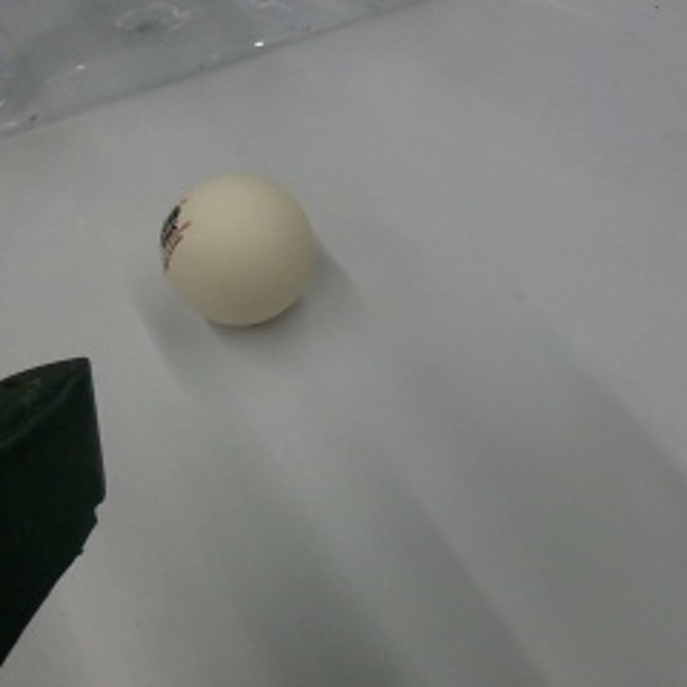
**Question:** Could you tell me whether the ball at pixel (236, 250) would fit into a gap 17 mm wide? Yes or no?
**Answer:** no

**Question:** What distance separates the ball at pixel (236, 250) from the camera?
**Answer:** 148 mm

